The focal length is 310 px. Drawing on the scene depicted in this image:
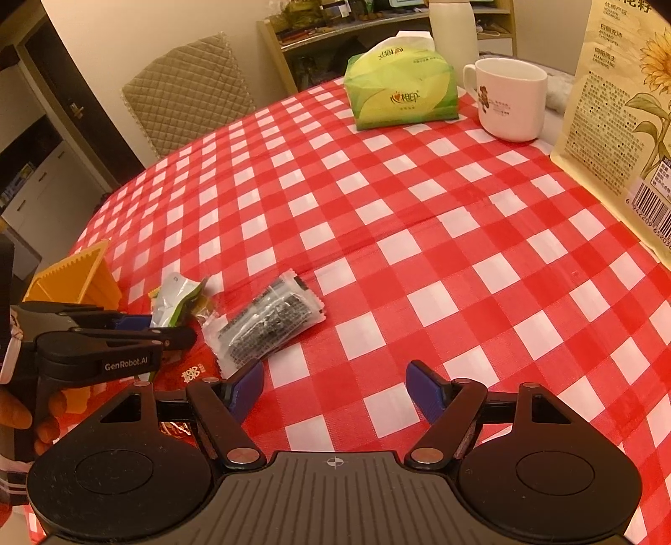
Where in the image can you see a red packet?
[191,372]

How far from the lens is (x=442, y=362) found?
0.186m

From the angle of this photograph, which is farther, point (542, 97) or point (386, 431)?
point (542, 97)

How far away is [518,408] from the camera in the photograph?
0.233 ft

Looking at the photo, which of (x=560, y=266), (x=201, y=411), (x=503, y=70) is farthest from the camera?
(x=503, y=70)

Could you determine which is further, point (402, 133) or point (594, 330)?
point (402, 133)

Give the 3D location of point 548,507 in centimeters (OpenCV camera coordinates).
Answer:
(3.7, 3.8, 3.5)

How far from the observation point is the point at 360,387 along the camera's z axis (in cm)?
19.1

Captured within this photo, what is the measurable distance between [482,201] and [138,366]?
0.964 feet

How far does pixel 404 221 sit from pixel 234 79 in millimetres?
1012

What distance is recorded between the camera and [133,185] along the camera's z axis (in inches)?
20.26

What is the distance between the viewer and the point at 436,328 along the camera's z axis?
19.9 cm

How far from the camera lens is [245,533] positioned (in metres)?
0.036

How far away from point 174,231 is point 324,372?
0.281 m

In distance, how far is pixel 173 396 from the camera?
3.28 inches

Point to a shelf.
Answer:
(377,25)

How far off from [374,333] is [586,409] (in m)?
0.155

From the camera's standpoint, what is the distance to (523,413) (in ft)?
0.221

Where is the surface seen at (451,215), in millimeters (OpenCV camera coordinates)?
(97, -62, 246)
